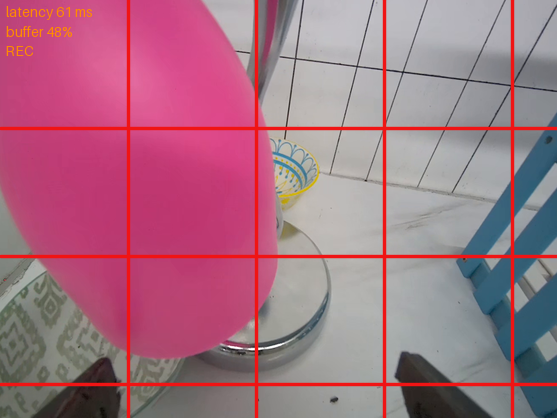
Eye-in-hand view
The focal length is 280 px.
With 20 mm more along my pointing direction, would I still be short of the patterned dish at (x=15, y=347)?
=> yes
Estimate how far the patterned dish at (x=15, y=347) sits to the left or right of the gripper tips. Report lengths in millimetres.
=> left 139 mm
